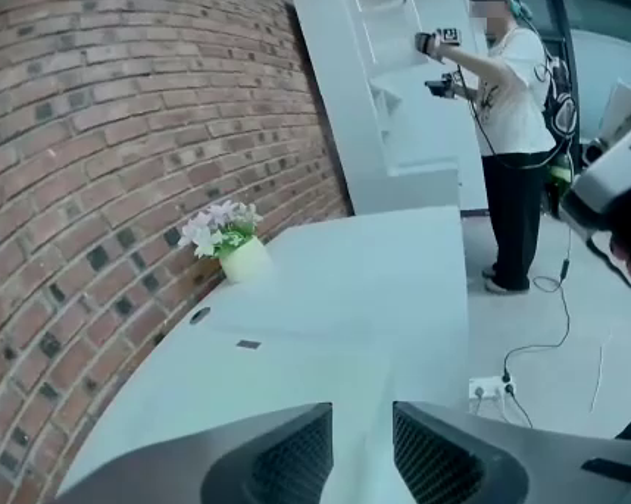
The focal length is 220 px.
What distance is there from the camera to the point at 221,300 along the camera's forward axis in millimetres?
516

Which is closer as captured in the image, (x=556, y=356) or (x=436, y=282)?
(x=436, y=282)

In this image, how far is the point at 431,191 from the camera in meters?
1.029

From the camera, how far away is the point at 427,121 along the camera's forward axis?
1.785 m

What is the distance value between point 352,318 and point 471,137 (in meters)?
2.268

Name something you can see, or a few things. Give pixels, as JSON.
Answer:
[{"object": "brick wall", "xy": [65, 166]}]

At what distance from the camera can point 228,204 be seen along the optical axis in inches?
21.71

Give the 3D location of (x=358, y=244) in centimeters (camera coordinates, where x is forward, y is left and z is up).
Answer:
(51.4, -9.8, 1.9)

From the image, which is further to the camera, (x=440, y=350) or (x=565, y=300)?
(x=565, y=300)

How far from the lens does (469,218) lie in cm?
202.7

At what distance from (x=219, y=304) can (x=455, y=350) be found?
48.2cm

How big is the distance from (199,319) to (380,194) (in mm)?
1040

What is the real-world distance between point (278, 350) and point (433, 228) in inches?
16.81

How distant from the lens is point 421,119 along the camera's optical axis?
5.901 feet

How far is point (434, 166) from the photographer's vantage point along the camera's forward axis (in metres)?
1.029

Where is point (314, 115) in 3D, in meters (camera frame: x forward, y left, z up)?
(1.136, 0.032, 0.723)

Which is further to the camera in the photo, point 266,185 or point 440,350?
point 266,185

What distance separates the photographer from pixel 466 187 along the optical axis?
1896 mm
